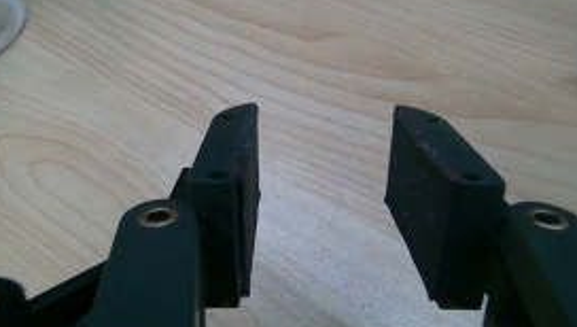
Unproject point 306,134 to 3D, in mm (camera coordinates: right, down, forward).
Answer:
(7, -11, 175)

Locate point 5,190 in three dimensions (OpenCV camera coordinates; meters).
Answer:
(-0.098, 0.009, 0.159)

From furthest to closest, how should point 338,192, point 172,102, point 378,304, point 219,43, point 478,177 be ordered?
1. point 219,43
2. point 172,102
3. point 338,192
4. point 378,304
5. point 478,177

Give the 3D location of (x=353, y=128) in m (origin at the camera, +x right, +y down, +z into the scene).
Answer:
(0.025, -0.014, 0.177)

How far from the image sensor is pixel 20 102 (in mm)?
186

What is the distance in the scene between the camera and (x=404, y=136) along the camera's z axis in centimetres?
9.4

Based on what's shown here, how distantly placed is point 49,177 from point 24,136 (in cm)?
2.5

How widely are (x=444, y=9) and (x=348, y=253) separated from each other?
14.6 cm

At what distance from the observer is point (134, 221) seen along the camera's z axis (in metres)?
0.07

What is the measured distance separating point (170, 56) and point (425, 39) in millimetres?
117

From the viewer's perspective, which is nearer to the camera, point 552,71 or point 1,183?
point 1,183

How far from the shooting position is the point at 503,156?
169 millimetres

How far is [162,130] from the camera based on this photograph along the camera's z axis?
176 millimetres

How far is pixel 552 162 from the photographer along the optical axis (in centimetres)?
16.7

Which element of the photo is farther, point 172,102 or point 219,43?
point 219,43

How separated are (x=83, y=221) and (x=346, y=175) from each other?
89mm

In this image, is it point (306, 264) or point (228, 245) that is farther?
point (306, 264)

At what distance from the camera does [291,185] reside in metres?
0.16

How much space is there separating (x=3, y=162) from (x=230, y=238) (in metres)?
0.13

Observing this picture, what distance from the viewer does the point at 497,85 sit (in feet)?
0.63

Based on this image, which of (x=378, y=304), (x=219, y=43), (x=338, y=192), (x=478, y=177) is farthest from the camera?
(x=219, y=43)

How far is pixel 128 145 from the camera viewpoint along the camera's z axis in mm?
172

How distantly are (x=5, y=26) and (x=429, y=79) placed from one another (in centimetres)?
19.7
